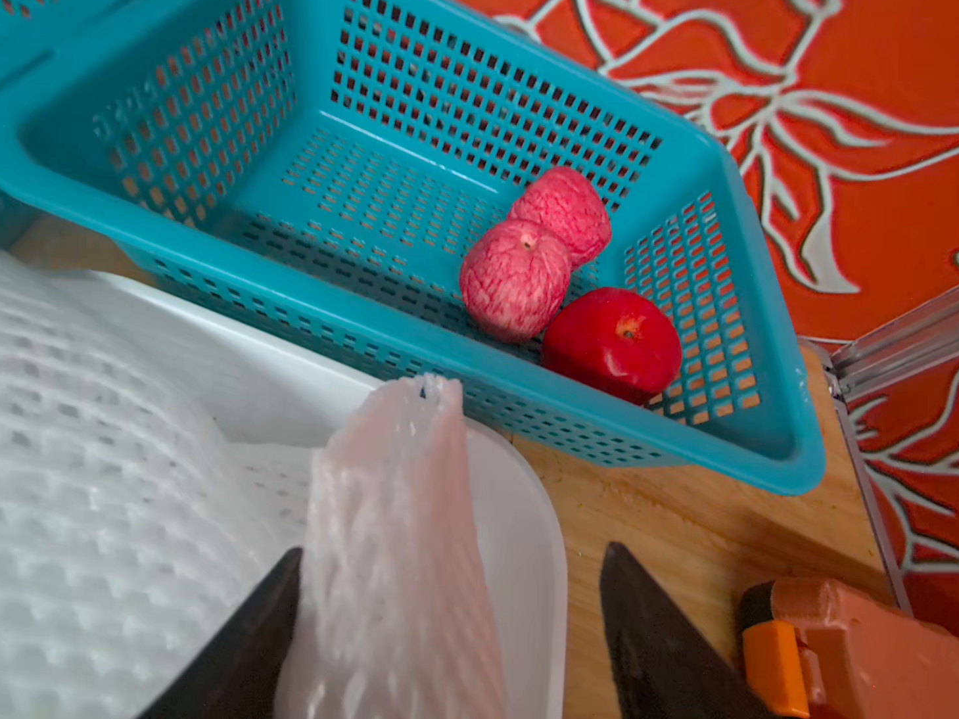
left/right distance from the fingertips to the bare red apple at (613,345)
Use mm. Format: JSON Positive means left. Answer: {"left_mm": -84}
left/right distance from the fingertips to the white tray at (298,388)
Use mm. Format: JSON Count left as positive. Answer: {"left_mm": 71}
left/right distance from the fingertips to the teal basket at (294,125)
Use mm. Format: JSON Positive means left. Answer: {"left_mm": 128}
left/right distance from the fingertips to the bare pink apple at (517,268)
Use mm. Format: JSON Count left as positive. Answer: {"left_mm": -32}
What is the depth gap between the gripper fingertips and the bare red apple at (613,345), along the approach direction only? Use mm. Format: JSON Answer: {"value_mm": 149}
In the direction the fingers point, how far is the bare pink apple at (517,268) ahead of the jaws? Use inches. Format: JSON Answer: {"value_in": 7}
